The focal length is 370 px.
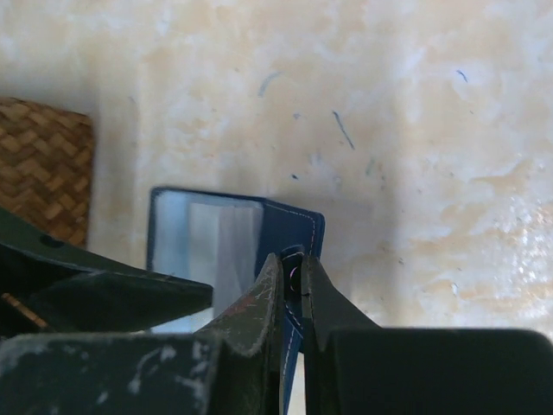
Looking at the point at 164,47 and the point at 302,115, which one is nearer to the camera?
the point at 302,115

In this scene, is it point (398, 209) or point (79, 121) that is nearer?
point (398, 209)

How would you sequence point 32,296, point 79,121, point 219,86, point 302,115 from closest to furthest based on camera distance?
point 32,296 < point 302,115 < point 219,86 < point 79,121

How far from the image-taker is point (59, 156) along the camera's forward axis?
0.844 ft

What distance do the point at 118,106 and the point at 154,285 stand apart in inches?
5.87

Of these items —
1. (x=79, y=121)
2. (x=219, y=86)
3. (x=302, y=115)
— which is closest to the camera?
(x=302, y=115)

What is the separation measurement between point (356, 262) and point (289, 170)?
6.6 cm

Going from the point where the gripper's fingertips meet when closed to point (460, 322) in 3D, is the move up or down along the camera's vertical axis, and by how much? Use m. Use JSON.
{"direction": "down", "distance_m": 0.039}

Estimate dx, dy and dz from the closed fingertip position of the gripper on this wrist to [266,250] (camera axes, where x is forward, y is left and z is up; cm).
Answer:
(8.2, 1.5, -0.5)

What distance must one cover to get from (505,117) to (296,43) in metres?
0.120

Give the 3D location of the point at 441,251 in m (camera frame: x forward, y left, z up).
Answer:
(0.189, -0.086, -0.023)

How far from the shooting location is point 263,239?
233mm

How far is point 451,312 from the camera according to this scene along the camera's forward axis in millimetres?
188

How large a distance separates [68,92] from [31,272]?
174mm

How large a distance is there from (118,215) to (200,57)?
0.125 meters

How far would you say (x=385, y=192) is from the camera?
19.9 cm

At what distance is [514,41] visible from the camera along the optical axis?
0.559ft

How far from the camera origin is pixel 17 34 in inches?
12.25

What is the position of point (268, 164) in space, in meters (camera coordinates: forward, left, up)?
(0.227, 0.005, 0.026)

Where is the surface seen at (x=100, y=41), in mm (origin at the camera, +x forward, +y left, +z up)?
(277, 125, 119)

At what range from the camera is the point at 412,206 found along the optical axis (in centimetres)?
19.4

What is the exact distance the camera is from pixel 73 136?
266 mm

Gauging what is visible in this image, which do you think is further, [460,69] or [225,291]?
[225,291]

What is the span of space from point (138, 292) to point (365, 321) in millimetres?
135

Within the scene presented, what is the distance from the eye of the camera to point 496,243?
0.583ft

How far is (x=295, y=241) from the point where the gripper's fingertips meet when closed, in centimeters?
7.0

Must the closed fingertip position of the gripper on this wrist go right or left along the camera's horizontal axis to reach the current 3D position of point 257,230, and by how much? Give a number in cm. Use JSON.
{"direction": "left", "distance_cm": 2.1}
